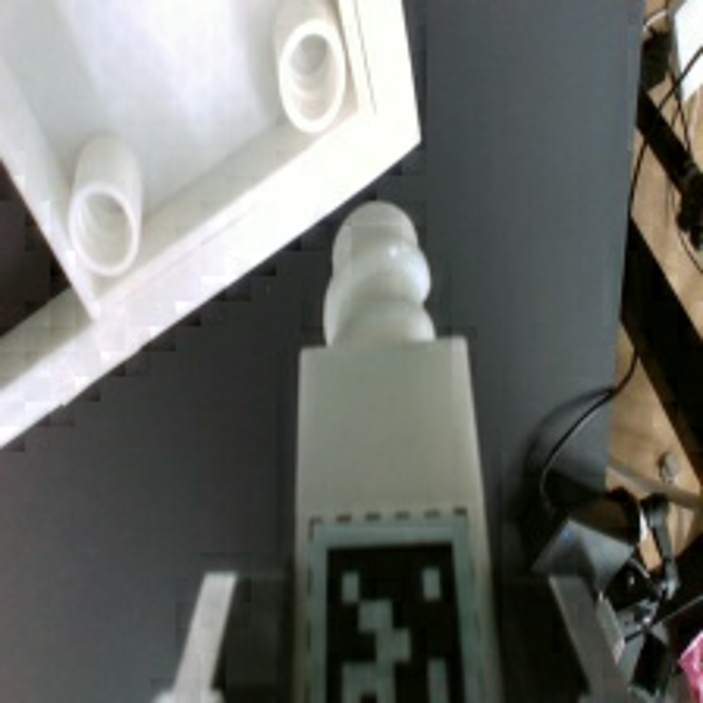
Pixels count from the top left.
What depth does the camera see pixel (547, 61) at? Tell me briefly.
Estimated at 0.300m.
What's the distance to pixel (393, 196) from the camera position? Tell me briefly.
Approximately 0.314m.
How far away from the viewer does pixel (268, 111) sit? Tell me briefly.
About 0.269m from the camera.
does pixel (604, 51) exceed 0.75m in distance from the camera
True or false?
false
